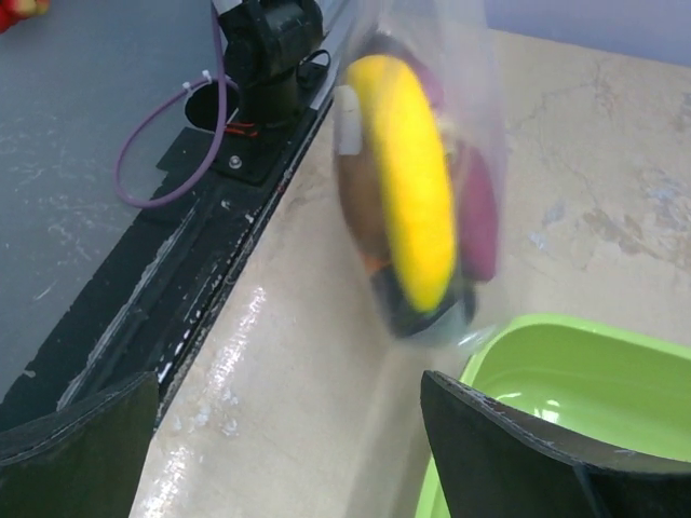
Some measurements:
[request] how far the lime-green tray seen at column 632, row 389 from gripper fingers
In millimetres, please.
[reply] 315 millimetres
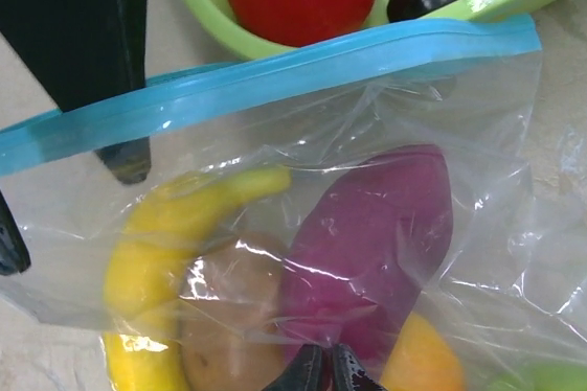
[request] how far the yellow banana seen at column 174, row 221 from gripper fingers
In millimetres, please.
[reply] 110 millimetres
